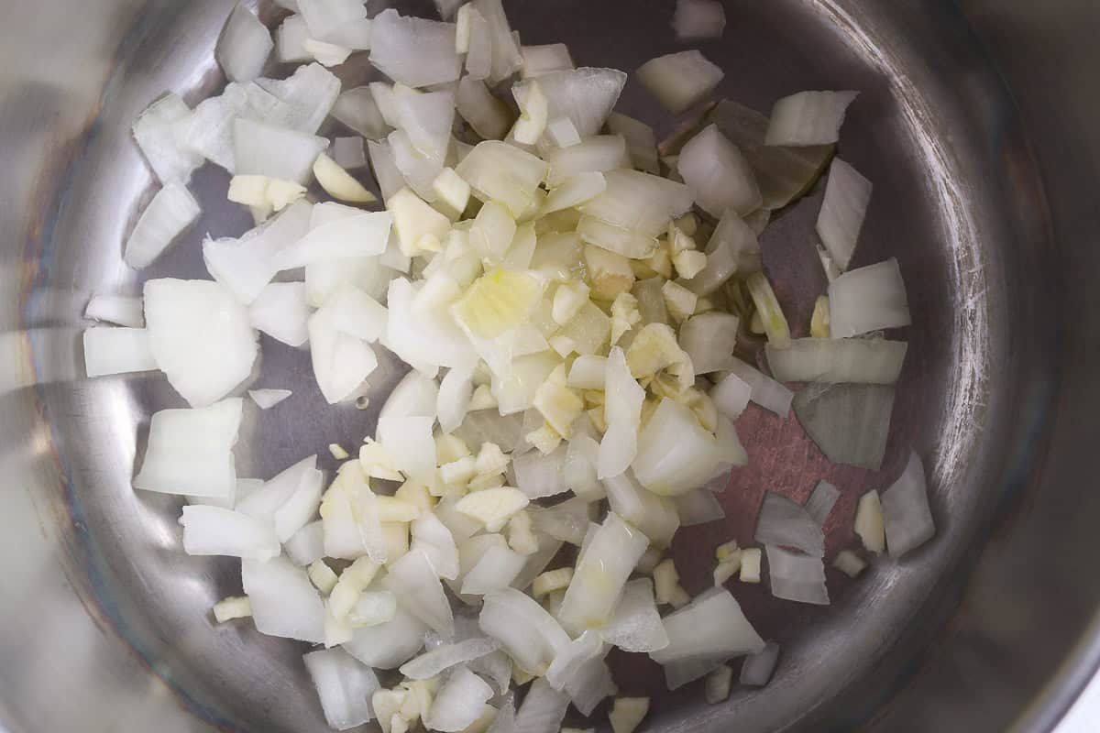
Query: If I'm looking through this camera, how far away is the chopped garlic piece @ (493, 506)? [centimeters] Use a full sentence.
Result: The depth of the chopped garlic piece @ (493, 506) is 20.2 cm.
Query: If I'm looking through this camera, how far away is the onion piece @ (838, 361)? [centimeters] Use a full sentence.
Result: The depth of the onion piece @ (838, 361) is 21.5 cm.
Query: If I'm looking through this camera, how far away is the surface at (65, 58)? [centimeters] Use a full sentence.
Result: The depth of the surface at (65, 58) is 22.2 cm.
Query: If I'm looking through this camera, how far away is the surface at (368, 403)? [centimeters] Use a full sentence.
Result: The depth of the surface at (368, 403) is 22.0 cm.
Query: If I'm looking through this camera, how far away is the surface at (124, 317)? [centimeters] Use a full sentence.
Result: The depth of the surface at (124, 317) is 22.7 cm.
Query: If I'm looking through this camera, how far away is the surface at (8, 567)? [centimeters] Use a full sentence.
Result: The depth of the surface at (8, 567) is 21.1 cm.
